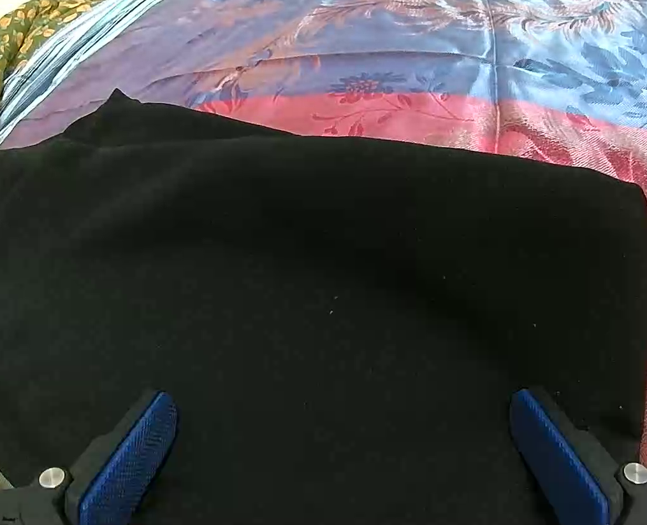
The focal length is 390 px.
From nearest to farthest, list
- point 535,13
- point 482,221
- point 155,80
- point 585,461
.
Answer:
point 585,461 < point 482,221 < point 535,13 < point 155,80

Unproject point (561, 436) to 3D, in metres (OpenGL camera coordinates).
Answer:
(0.053, -0.039, -0.069)

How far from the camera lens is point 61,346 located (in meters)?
0.125

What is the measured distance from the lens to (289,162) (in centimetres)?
13.3

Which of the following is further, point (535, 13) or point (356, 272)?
point (535, 13)

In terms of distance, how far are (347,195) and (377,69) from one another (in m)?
0.154

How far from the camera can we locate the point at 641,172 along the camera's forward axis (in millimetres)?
131

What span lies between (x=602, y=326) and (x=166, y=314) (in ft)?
0.452

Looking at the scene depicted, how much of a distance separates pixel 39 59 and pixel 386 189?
31.67 inches

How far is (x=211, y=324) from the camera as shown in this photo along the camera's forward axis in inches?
4.69

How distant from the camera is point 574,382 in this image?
0.089m

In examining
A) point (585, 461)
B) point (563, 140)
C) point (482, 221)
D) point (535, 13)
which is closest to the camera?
point (585, 461)

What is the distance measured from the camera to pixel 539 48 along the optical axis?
0.707 feet

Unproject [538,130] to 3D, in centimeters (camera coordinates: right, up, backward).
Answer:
(10.4, 6.5, -16.2)

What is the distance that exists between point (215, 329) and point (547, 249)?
105mm

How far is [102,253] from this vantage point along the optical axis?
143mm

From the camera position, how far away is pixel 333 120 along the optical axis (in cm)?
20.4

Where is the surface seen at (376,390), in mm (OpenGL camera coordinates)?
(14, -34, -100)

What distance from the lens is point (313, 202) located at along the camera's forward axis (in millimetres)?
128

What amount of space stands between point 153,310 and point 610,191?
16.0 cm

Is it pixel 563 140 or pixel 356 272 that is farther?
pixel 563 140

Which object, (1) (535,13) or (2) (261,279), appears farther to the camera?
(1) (535,13)

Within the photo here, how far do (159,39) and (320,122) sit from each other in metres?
0.393
